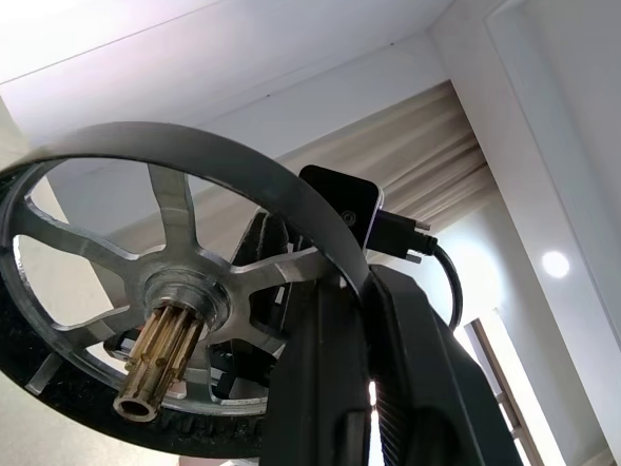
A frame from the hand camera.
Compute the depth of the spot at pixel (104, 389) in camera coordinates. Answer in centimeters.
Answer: 13.4 centimeters.
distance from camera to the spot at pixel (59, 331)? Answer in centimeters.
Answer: 12.5 centimeters.
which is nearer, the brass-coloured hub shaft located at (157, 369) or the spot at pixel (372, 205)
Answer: The brass-coloured hub shaft located at (157, 369).
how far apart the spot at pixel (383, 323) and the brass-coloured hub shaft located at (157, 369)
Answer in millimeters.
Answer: 53 millimeters.
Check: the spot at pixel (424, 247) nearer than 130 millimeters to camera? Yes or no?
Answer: No.
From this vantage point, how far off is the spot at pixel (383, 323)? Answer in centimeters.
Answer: 7.2 centimeters.
